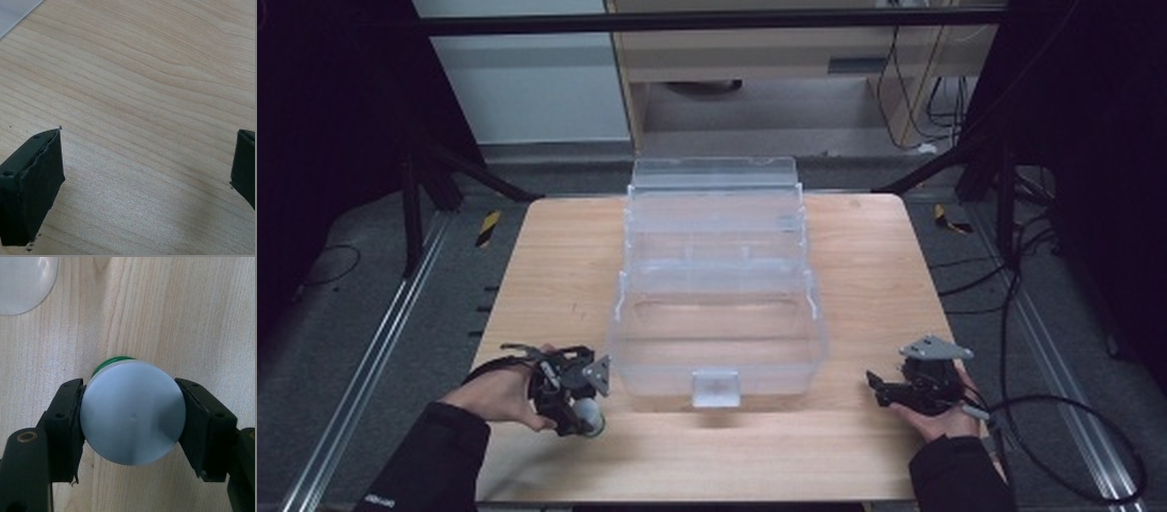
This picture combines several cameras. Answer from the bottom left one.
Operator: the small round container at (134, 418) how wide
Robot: around 1.5in
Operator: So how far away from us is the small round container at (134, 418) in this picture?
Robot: around 3.4in
